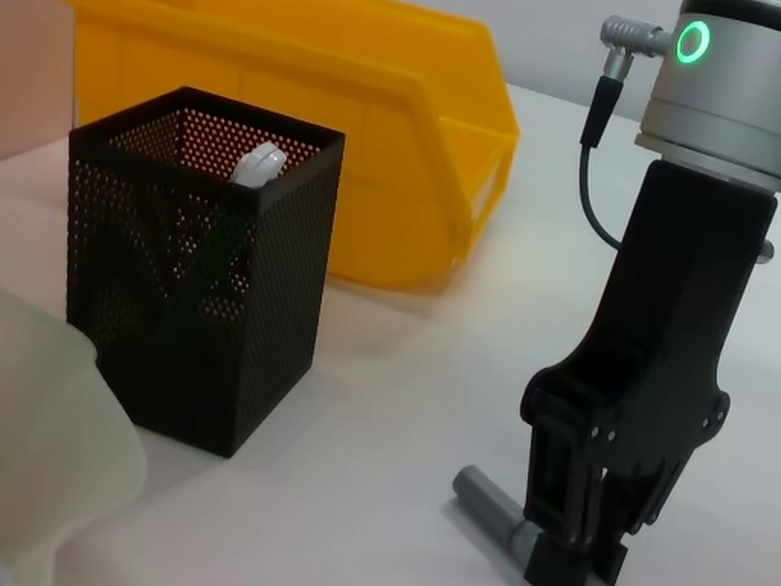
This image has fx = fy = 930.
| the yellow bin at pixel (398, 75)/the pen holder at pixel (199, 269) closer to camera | the pen holder |
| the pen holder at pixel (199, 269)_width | 3.8 inches |
